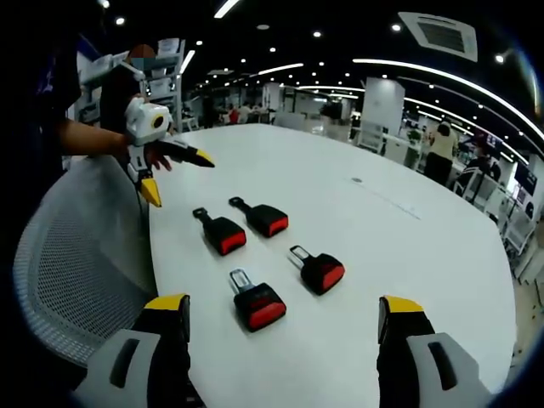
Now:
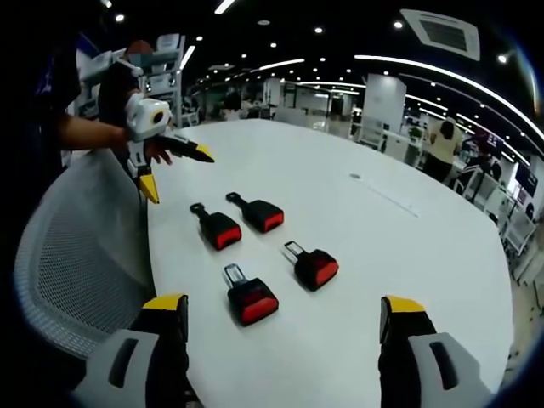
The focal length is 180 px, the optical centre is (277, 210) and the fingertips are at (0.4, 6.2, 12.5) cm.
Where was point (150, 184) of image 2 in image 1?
[151, 188]
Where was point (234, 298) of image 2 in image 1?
[240, 304]
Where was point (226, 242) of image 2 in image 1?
[231, 247]
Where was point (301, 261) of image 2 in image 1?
[307, 265]
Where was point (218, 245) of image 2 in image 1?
[223, 250]
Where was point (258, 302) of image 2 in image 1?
[266, 307]
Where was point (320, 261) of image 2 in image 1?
[326, 265]
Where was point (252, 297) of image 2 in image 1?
[258, 303]
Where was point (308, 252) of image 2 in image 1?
[314, 257]
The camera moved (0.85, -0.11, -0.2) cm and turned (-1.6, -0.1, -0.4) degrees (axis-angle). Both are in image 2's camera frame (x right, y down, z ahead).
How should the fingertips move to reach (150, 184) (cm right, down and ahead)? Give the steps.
In image 1: (151, 188)
Lens distortion: too large to triangulate
Depth ≈ 22.1 cm
Right of the camera ≈ -19.2 cm
Down from the camera ≈ -3.8 cm
Offset = (right, down, depth) − fingertips = (-19.2, -3.8, 22.1) − (0.4, 6.2, 12.5) = (-19.6, -10.0, 9.6) cm
Between the fingers? no
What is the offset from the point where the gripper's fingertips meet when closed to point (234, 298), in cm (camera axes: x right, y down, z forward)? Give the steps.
In image 1: (240, 304)
Lens distortion: too large to triangulate
Depth ≈ 18.9 cm
Right of the camera ≈ -5.1 cm
Down from the camera ≈ 10.4 cm
Offset = (right, down, depth) − fingertips = (-5.1, 10.4, 18.9) − (0.4, 6.2, 12.5) = (-5.5, 4.2, 6.4) cm
Between the fingers? no
